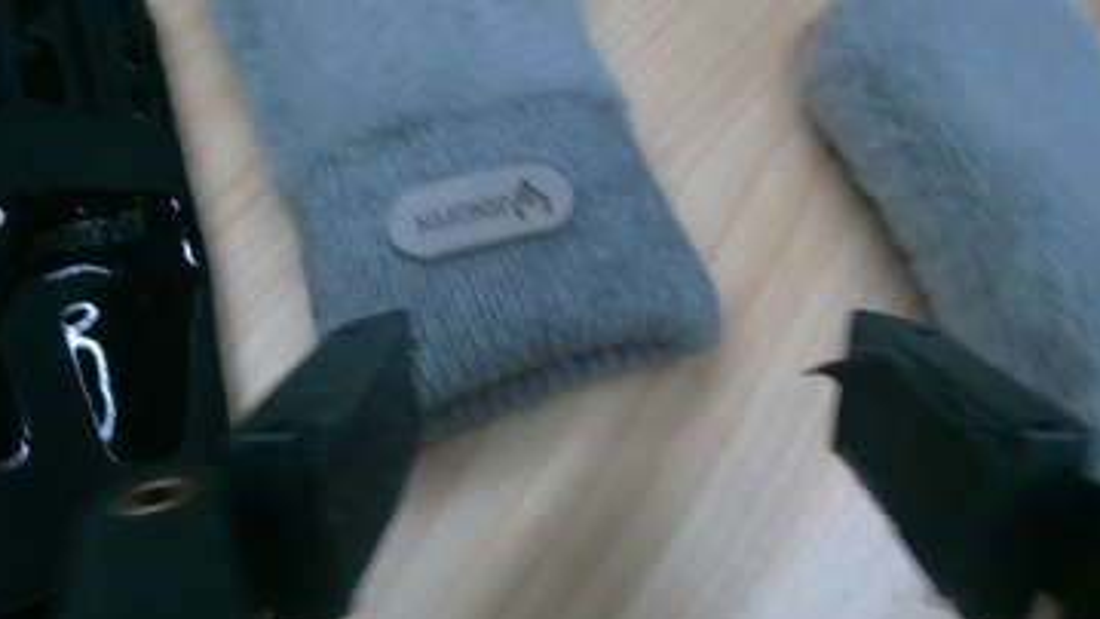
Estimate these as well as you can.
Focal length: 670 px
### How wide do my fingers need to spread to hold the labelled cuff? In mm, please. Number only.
81

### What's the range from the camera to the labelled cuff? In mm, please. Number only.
139

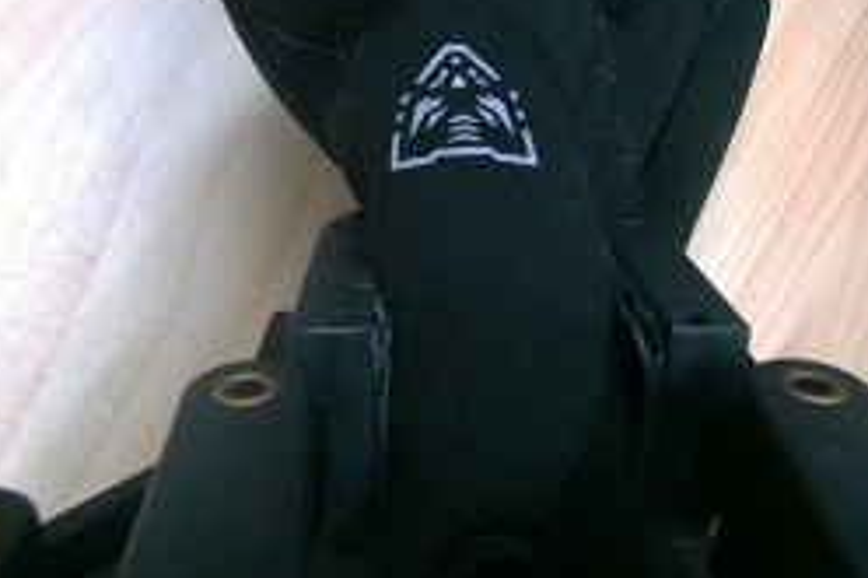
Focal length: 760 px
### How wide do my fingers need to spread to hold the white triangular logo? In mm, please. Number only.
15

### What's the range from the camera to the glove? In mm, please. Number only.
81

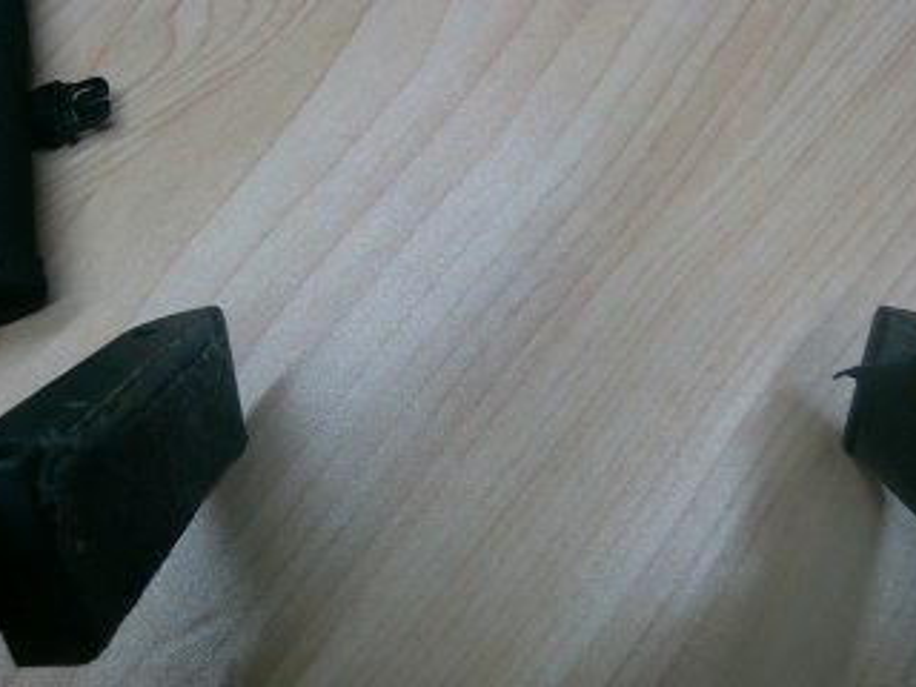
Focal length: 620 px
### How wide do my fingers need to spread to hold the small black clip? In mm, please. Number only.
13

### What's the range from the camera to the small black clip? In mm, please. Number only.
115

